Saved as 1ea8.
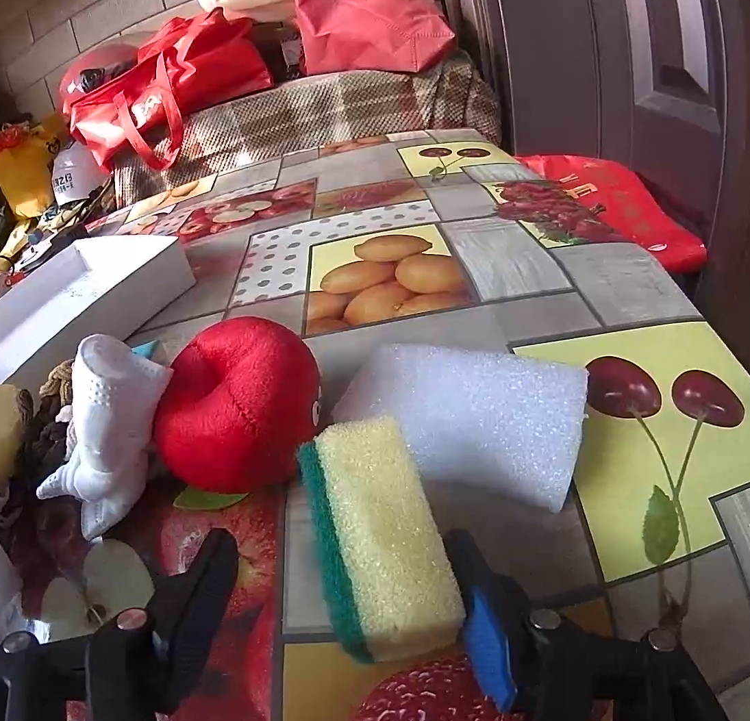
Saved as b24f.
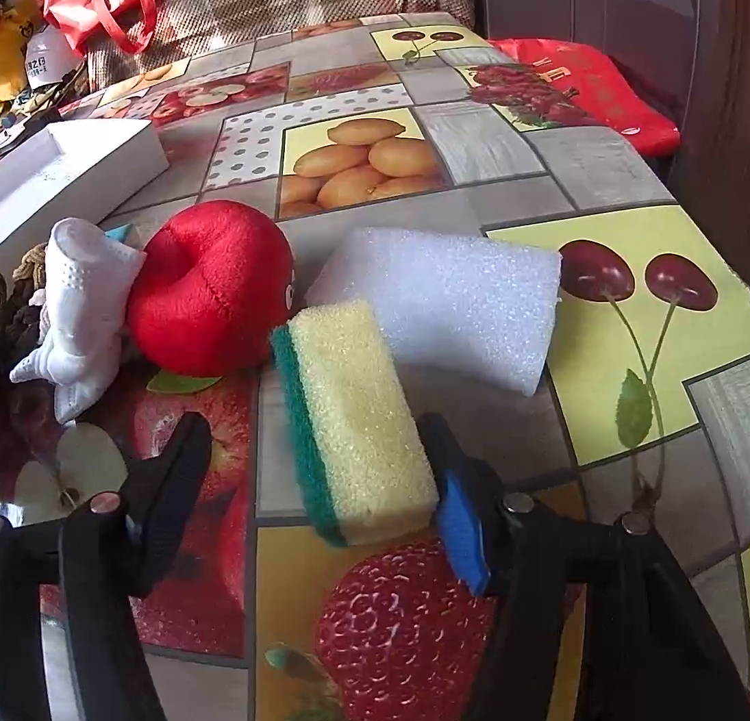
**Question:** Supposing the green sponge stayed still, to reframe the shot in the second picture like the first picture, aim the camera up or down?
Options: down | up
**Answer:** up

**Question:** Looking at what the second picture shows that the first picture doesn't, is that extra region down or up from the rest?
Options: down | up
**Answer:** down

